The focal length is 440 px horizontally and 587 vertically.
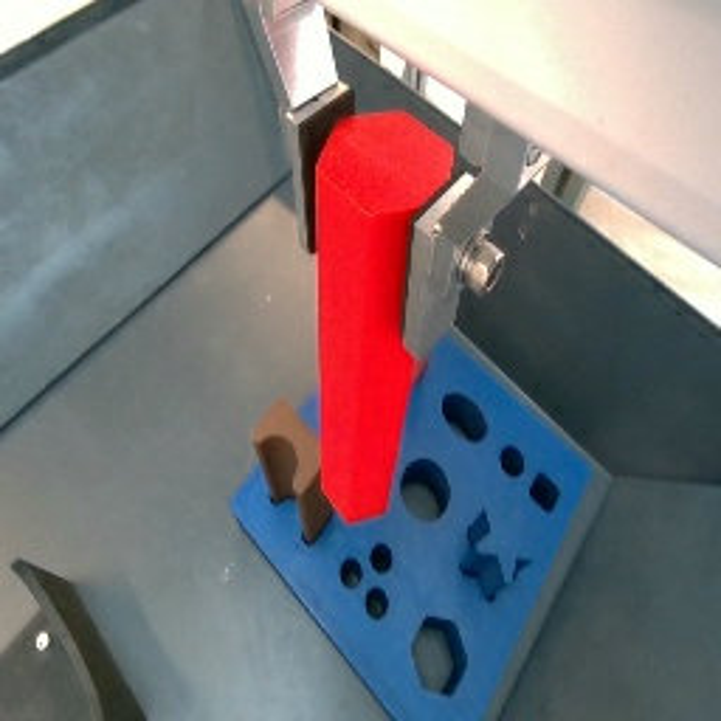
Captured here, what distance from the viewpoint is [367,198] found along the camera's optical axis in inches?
4.52

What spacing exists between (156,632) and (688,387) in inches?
18.69

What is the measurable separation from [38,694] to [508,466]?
0.426m

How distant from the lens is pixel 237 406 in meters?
0.461

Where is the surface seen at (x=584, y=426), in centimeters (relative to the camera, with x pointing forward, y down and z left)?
(44.2, 5.0, -23.5)

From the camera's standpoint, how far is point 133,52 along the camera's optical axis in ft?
1.589

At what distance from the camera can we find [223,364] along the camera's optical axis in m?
0.480

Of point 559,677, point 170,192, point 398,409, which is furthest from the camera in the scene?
point 170,192

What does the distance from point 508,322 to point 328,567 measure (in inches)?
10.37

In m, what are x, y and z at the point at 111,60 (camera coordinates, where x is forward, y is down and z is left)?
(0.474, -0.245, 0.263)

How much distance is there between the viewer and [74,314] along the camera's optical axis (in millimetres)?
468

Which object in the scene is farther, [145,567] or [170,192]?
[170,192]

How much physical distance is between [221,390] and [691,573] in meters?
0.435

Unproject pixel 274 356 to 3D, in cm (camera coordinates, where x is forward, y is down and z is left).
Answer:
(48.5, -0.3, 8.6)

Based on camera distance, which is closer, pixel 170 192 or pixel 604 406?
pixel 604 406

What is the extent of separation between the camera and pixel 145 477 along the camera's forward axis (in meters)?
0.430

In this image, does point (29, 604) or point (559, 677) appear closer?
point (559, 677)

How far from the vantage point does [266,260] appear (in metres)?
0.535

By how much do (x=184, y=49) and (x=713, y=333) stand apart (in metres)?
0.567

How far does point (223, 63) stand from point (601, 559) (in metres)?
0.576

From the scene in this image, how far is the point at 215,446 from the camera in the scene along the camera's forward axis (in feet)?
1.458

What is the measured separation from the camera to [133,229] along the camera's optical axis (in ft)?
1.618

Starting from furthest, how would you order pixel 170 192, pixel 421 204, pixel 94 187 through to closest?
1. pixel 170 192
2. pixel 94 187
3. pixel 421 204
